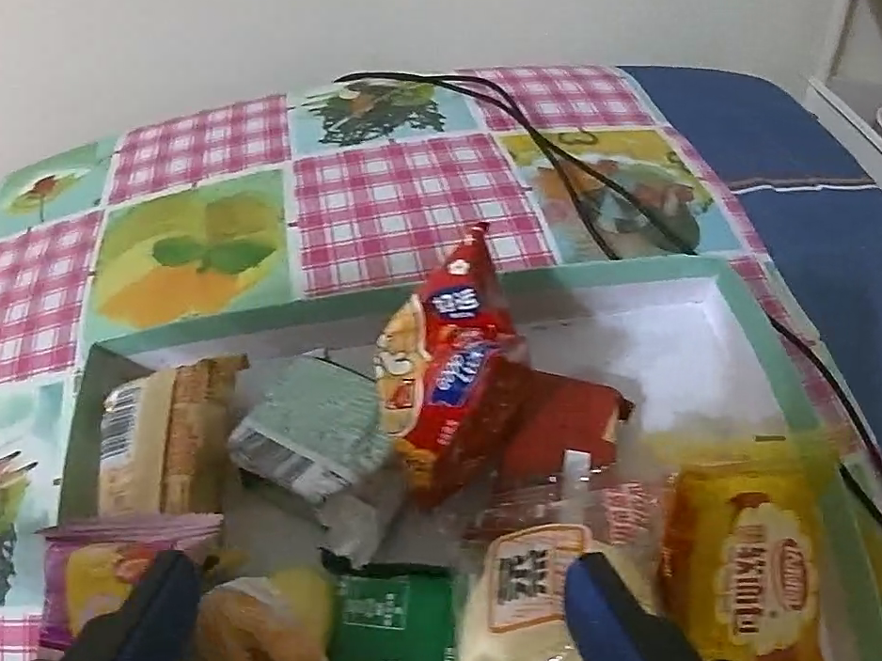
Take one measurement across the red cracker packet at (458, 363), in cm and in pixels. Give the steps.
Actual span ≈ 4.7 cm
Opposite edges: (377, 388), (523, 343)
Apparent span = sqrt((523 - 377)^2 + (388 - 343)^2) = 153 px
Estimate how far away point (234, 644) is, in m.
0.162
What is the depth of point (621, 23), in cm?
36.3
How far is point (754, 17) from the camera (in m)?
0.349
